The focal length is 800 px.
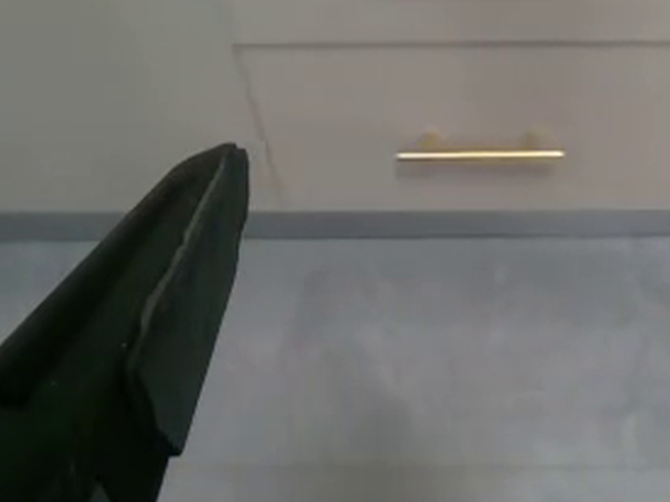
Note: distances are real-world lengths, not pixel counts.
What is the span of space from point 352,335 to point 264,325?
9.3 cm

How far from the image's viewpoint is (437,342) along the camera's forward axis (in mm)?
817

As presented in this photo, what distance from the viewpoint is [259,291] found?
895mm

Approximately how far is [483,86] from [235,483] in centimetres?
41.9

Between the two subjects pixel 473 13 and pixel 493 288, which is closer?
pixel 473 13

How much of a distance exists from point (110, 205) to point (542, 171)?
1.413 feet

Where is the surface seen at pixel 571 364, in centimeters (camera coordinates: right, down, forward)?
(23.5, 11.4, 77.9)

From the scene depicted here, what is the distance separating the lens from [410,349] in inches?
32.16

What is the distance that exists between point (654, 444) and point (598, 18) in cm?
40.0

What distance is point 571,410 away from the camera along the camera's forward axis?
2.463ft

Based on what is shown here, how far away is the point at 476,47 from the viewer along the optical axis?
61.9 centimetres

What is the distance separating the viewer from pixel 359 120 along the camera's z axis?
0.702 meters

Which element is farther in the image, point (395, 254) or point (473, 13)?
point (395, 254)

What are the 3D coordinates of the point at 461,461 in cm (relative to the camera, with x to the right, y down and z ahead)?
(11.7, 19.3, 74.1)

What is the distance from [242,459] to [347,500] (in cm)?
10.8

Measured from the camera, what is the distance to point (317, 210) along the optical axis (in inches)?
31.83

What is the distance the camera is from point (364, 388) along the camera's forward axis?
0.800 metres

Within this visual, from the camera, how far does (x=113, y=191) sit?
2.736ft

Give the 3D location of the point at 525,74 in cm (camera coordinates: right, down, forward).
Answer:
(15.5, -14.5, 63.2)

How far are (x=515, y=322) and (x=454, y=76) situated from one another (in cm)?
29.1
